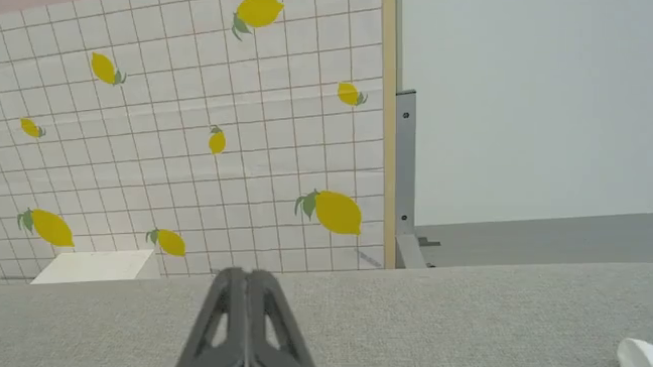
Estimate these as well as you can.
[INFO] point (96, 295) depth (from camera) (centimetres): 40.0
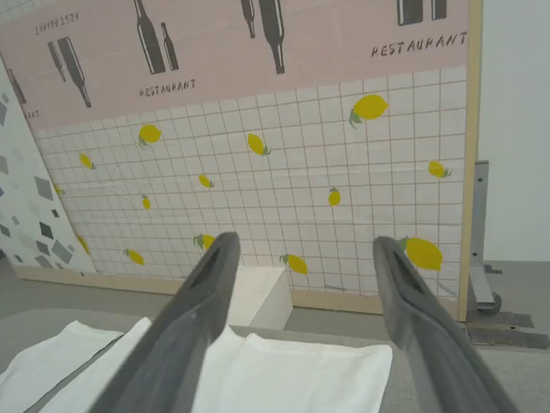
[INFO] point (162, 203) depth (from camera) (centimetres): 104.7
